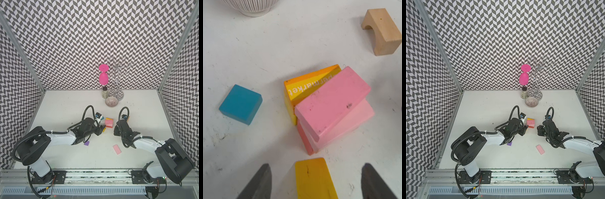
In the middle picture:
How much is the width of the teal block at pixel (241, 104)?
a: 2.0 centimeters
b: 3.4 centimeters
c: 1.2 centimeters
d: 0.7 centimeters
b
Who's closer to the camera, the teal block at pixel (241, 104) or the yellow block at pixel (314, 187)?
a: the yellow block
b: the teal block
a
